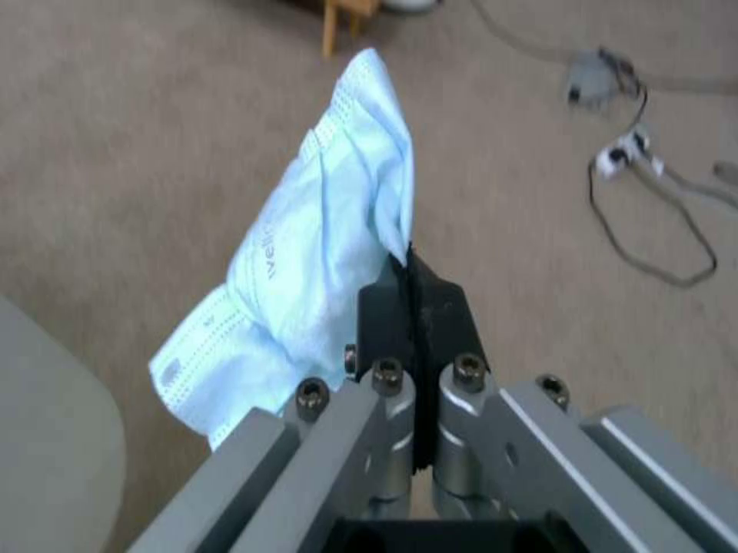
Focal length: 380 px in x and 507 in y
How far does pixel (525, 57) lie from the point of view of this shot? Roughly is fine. Roughly 139 centimetres.
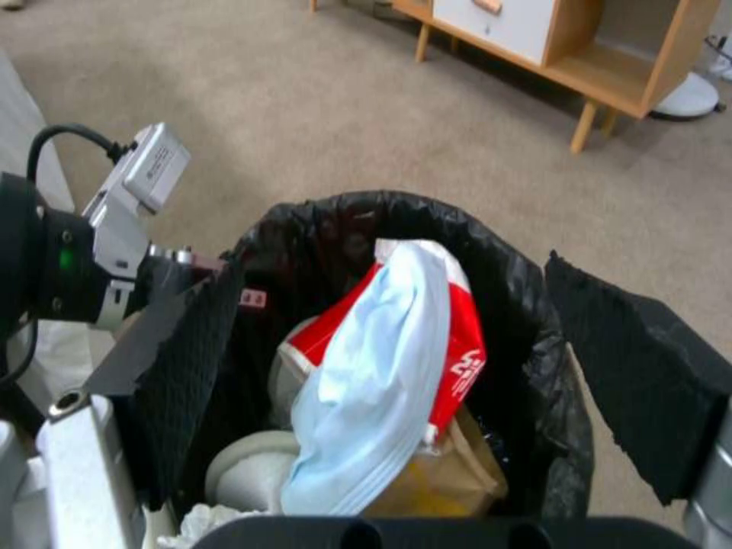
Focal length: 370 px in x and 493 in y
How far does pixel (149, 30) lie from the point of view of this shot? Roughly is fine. Roughly 184 centimetres.
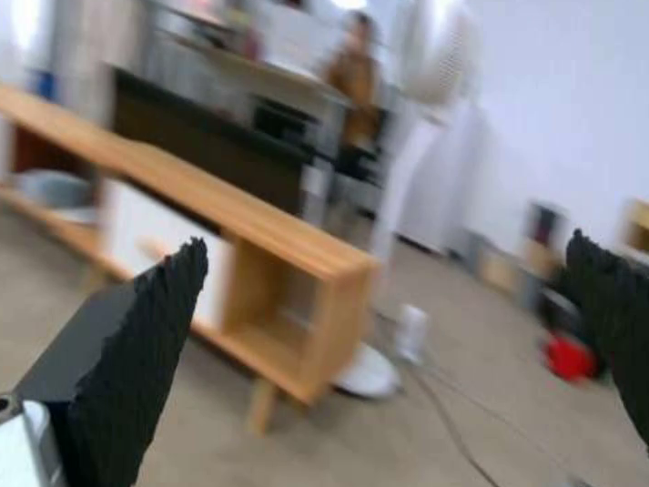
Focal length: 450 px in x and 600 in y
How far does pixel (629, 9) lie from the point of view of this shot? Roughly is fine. Roughly 340 centimetres.
